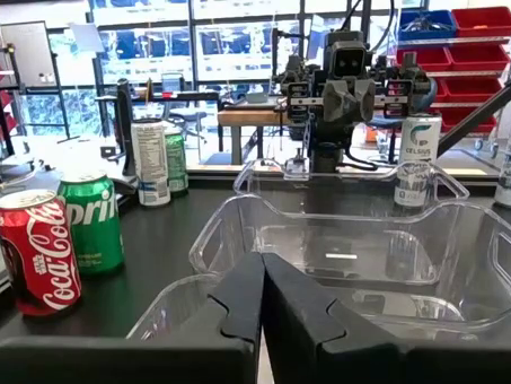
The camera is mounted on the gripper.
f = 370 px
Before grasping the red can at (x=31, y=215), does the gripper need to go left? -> yes
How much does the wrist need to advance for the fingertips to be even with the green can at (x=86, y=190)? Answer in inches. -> It's 11.7 in.
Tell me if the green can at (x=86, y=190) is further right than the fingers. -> no
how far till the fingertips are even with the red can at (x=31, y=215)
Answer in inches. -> 8.7 in more.
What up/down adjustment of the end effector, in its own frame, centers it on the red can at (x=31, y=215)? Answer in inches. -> The gripper's vertical error to the red can at (x=31, y=215), expressed in its own frame, is 2.7 in down.
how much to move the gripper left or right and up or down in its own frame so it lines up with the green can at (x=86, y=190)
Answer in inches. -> You'd move 6.8 in to the left and 2.7 in down.
